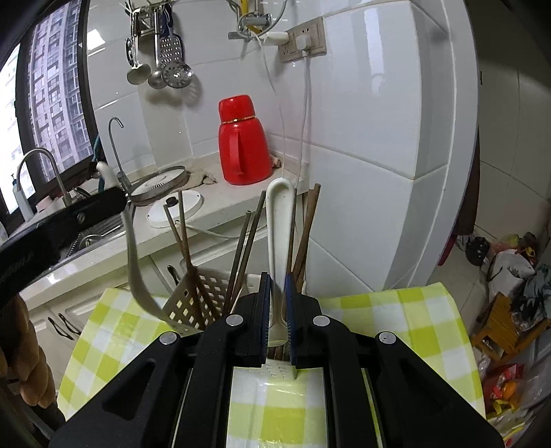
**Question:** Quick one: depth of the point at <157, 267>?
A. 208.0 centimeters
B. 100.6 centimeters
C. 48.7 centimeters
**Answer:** C

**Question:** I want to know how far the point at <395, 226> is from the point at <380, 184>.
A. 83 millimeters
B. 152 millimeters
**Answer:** A

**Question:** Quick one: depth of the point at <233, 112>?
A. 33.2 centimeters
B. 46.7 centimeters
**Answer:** B

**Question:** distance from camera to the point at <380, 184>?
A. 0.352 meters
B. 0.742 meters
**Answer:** A

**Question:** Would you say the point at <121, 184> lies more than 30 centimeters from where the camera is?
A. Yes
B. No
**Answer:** A

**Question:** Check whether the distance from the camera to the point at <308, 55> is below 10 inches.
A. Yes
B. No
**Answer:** B

